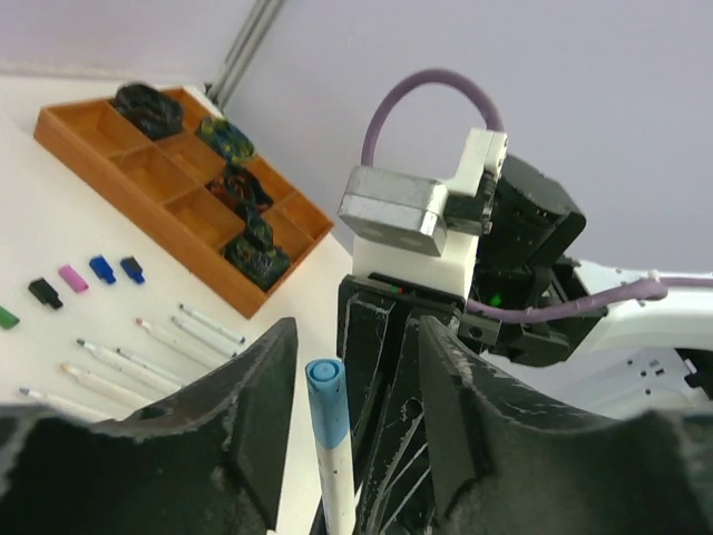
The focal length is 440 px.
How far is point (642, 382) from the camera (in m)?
0.441
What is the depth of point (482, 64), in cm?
69.6
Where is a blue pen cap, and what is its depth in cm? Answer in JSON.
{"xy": [325, 373], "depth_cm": 13.4}
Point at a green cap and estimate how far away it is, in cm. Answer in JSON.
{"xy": [8, 320], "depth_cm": 37.9}
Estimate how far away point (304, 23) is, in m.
0.788
